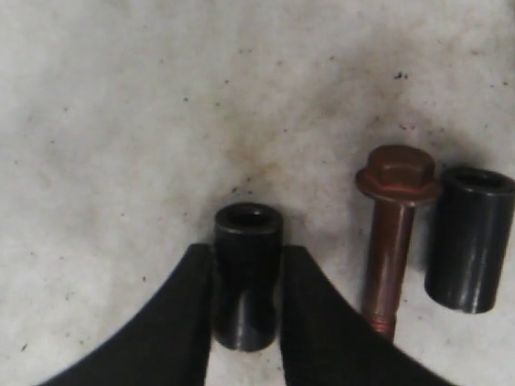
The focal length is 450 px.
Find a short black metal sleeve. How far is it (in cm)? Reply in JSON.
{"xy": [246, 299], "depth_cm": 11.0}
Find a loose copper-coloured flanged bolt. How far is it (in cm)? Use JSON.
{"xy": [391, 239], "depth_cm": 11.8}
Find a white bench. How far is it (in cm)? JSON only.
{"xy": [83, 84], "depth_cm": 11.1}
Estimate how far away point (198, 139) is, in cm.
11.7
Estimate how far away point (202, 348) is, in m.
0.091
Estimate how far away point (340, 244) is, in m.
0.130
